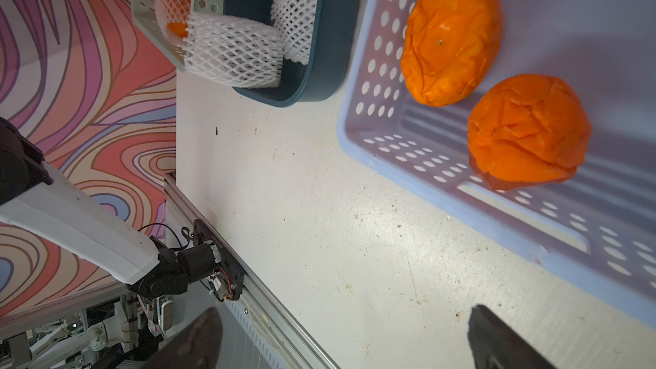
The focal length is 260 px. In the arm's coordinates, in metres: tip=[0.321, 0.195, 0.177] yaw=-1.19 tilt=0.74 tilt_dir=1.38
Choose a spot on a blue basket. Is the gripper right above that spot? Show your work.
Blue basket: at (431, 192)
Where the gripper would land: (465, 221)
Error right in the image ≈ -0.001 m
Error up in the image ≈ 0.035 m
Image right, in the arm's axes = (cos(yaw), sin(yaw)) = (cos(-1.19), sin(-1.19)) = (0.372, -0.928)
Image up, in the arm's axes = (-sin(yaw), cos(yaw)) = (0.928, 0.372)
Move = error right * image right + error up * image up = -0.001 * (0.372, -0.928) + 0.035 * (0.928, 0.372) = (0.032, 0.014) m
Target = tip + move = (0.321, 0.195) + (0.032, 0.014) = (0.353, 0.209) m
Length of the move = sqrt(0.032^2 + 0.014^2) = 0.035 m
Lined up (within 0.02 m)? 0.035 >= 0.02, so no
